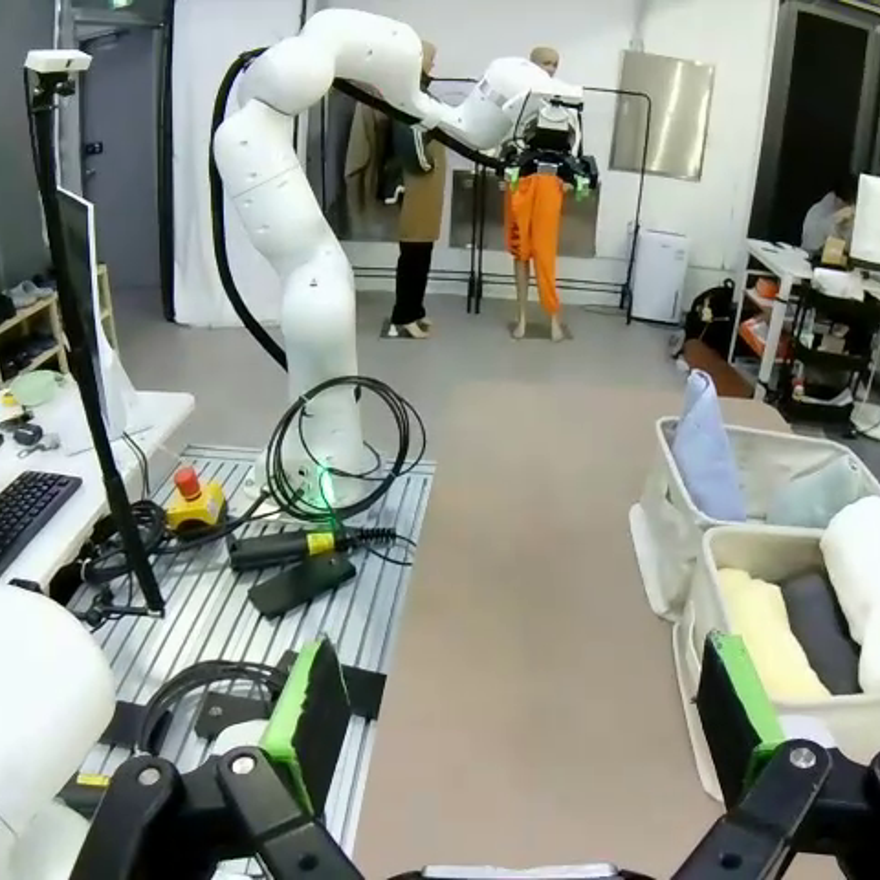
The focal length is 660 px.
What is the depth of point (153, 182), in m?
3.418
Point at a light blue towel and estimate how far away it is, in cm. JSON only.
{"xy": [703, 453], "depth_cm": 73.1}
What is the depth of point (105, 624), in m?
0.777
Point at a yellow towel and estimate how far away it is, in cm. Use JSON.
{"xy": [756, 605], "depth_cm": 57.8}
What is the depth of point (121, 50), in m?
2.956
